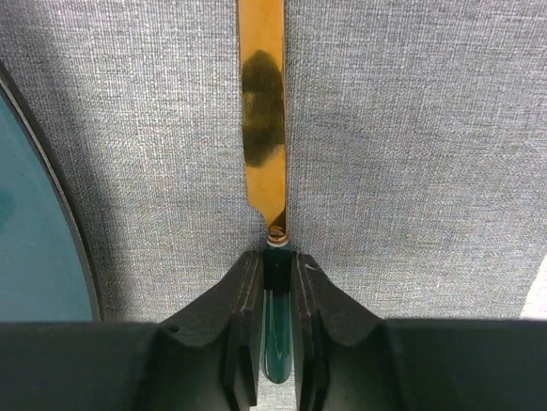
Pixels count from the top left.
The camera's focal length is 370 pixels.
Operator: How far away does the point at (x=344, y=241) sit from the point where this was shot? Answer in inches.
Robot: 5.7 in
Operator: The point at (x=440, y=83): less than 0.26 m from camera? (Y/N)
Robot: Y
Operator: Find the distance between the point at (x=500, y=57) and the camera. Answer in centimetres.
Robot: 10.9 cm
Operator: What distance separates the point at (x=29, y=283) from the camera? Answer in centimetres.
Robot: 13.6 cm
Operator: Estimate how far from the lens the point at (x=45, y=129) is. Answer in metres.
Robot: 0.123 m
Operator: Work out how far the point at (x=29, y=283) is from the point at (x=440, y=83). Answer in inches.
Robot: 6.2 in
